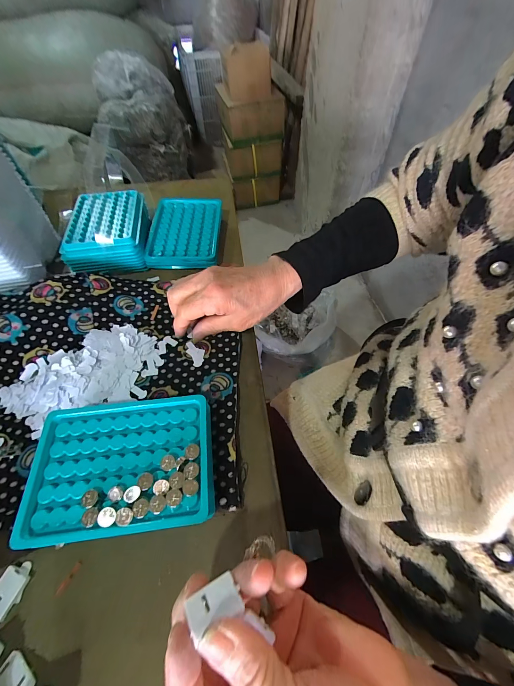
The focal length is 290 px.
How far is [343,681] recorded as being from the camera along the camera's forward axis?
0.13 metres

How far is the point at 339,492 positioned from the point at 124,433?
0.665 ft

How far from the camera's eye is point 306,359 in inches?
42.06

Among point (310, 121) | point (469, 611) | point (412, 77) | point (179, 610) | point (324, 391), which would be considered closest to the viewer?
point (179, 610)

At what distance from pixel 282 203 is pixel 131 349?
1.76 meters

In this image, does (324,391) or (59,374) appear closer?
(59,374)

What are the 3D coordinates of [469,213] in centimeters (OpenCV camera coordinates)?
(12.9, -7.8, 17.3)

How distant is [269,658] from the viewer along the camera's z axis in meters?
0.13

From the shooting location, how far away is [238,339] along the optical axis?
31.9 centimetres

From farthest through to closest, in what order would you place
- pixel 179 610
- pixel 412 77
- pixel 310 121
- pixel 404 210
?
pixel 310 121, pixel 412 77, pixel 404 210, pixel 179 610

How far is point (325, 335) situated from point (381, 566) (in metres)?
0.85

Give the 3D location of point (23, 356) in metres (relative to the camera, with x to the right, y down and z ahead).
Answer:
(-0.240, 0.014, 0.294)

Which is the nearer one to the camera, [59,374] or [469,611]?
[469,611]

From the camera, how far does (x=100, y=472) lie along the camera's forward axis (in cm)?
21.7

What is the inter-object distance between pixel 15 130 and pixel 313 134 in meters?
1.48

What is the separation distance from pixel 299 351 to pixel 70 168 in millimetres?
1321

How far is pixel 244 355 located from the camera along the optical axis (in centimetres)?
31.7

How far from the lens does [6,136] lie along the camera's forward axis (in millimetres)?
1415

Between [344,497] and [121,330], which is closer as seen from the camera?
[344,497]

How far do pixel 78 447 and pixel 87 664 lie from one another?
0.14 m

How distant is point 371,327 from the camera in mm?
1251

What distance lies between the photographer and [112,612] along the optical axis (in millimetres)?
200

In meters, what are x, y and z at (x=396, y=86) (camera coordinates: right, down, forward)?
(0.460, -0.846, 0.943)
